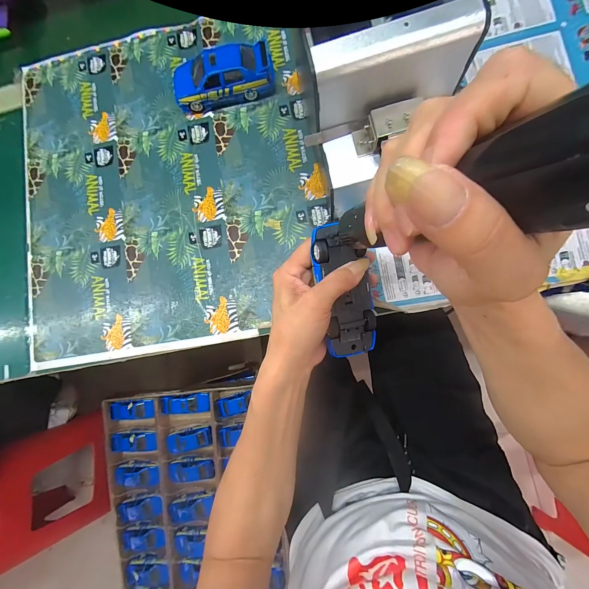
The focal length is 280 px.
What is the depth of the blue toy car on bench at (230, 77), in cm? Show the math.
Edge pixels: (173, 89), (273, 66)
Physical size ≈ 12.8 cm
Size in pixels = sqrt((273 - 173)^2 + (89 - 66)^2) = 103 px
Distance = focal length * physical size / size in pixels = 280 * 12.8 / 103 = 34.8 cm
